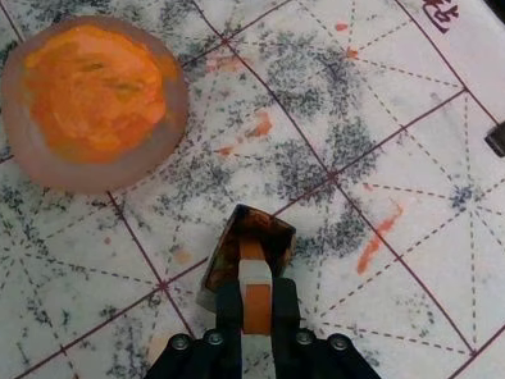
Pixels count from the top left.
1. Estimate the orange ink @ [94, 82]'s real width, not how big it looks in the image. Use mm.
69 mm
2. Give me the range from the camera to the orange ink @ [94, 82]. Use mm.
264 mm
